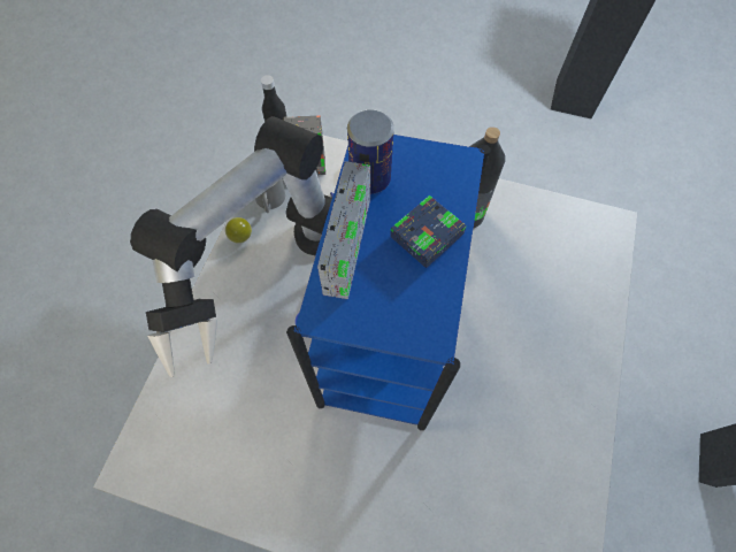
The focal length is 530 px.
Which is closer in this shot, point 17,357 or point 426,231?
point 426,231

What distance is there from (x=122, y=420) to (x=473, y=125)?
1.887m

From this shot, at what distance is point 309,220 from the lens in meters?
1.188

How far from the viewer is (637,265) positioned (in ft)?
6.906

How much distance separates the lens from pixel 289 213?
47.36 inches

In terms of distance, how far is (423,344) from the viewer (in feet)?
2.370

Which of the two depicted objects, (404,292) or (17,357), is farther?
(17,357)

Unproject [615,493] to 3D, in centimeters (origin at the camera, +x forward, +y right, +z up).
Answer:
(173.5, 81.7, -71.9)

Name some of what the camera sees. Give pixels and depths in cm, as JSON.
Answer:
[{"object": "box", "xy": [345, 230], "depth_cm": 69.6}, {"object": "can", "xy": [372, 145], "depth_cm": 72.3}, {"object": "ball", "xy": [238, 230], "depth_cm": 127.3}]

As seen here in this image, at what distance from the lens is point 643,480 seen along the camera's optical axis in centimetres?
175.4

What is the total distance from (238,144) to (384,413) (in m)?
1.649

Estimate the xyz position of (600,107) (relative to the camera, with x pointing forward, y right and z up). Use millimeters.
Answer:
(2467, 1092, 790)

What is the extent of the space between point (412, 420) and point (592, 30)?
69.23 inches

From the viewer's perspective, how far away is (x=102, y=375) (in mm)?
1909

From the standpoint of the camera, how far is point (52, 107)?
2.467 metres

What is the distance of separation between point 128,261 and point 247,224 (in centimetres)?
106.1

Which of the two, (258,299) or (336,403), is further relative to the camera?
(258,299)

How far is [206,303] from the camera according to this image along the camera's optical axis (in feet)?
3.213
